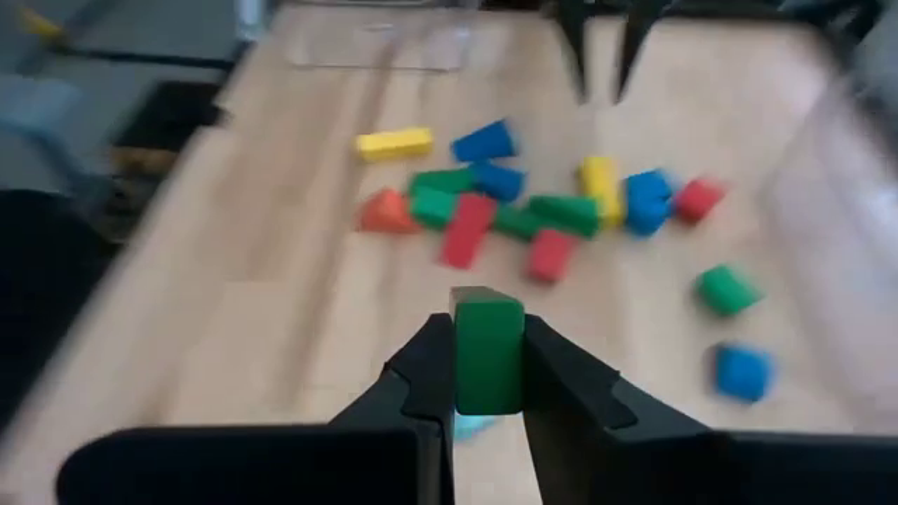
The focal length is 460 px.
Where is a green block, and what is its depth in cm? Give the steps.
Position in the image: (727, 292)
Edge pixels: (710, 307), (741, 276)
Apparent size = √((741 − 710)² + (307 − 276)²) = 44 px
Real size ≈ 3.4 cm
Depth = focal length × real size / apparent size = 460 × 3.4 / 44 = 35.5 cm
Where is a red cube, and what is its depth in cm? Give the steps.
Position in the image: (553, 243)
Edge pixels: (540, 280), (558, 231)
Apparent size = √((558 − 540)² + (280 − 231)²) = 52 px
Real size ≈ 4.4 cm
Depth = focal length × real size / apparent size = 460 × 4.4 / 52 = 38.9 cm
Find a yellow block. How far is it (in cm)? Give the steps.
Position in the image: (403, 142)
Edge pixels: (358, 149), (432, 139)
Apparent size = √((432 − 358)² + (149 − 139)²) = 75 px
Real size ≈ 7.3 cm
Depth = focal length × real size / apparent size = 460 × 7.3 / 75 = 44.8 cm
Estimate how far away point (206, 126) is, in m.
0.48
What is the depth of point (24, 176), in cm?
56.0
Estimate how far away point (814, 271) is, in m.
0.39
